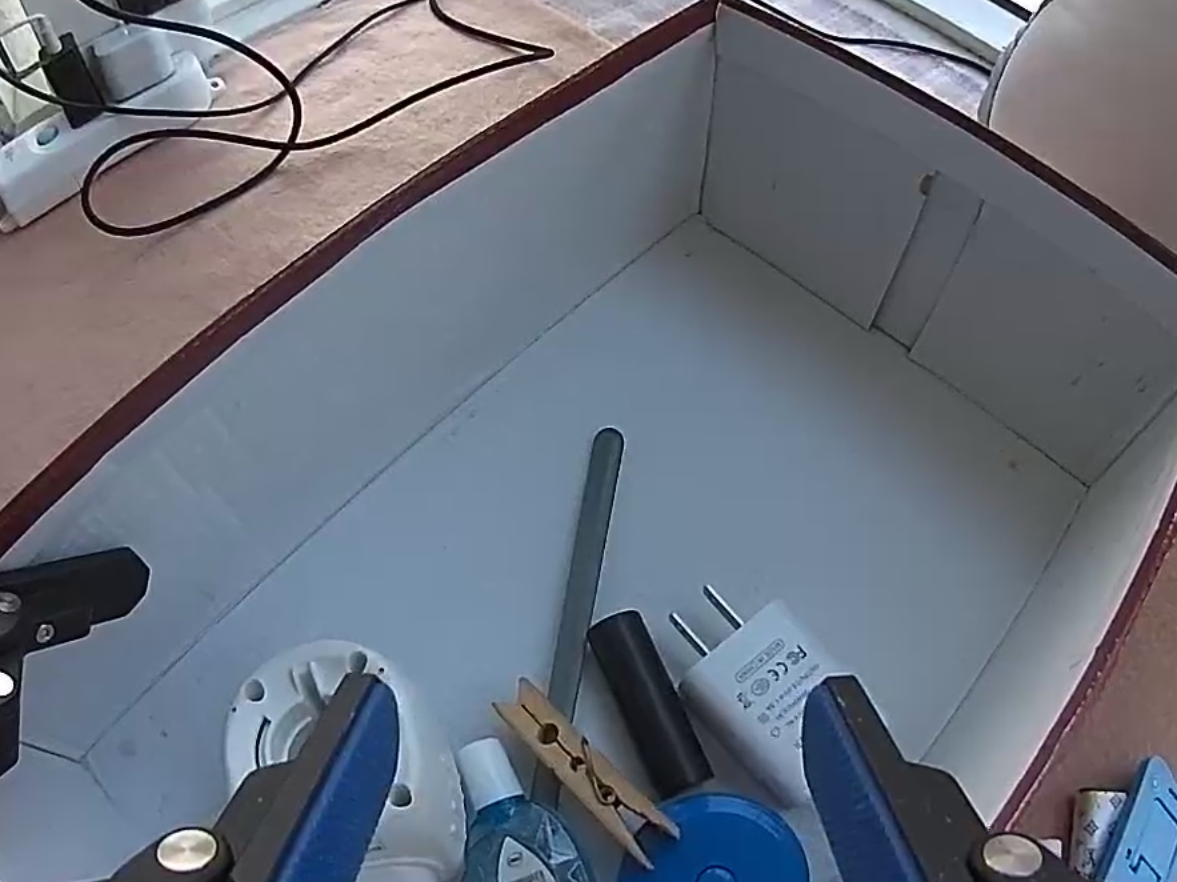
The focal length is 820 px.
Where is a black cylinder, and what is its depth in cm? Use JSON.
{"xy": [653, 692], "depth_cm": 21.3}
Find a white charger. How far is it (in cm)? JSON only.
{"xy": [760, 672], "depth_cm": 20.7}
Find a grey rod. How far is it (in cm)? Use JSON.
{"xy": [593, 541], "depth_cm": 24.6}
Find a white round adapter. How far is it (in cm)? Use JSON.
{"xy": [416, 792], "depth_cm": 16.7}
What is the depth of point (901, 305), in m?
0.27
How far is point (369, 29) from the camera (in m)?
0.39
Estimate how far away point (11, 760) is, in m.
0.12
